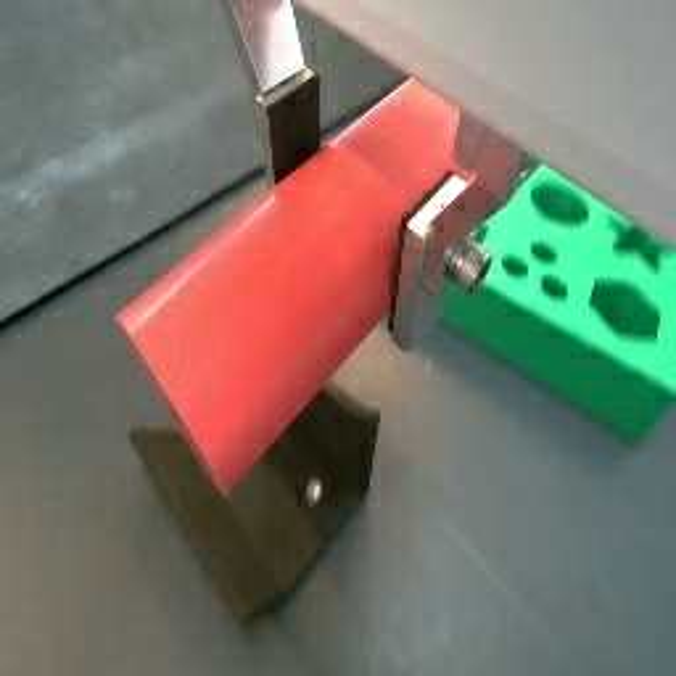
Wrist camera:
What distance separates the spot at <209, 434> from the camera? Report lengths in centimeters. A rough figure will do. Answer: 11 cm
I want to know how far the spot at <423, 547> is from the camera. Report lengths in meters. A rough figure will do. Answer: 0.27 m
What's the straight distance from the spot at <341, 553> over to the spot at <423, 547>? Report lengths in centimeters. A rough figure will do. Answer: 5 cm
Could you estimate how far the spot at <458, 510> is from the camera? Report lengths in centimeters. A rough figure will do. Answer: 28 cm
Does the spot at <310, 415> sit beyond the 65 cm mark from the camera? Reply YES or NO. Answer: NO
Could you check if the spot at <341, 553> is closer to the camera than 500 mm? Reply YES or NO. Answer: YES
